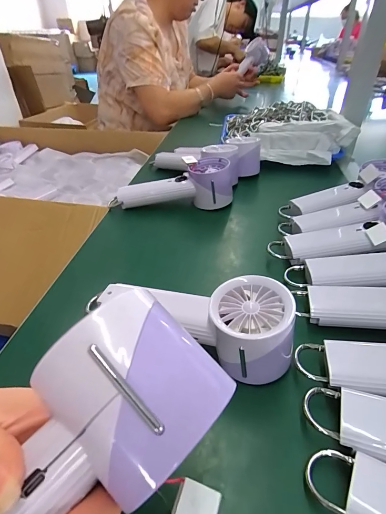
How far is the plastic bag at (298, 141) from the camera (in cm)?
58.3
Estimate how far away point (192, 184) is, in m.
0.446
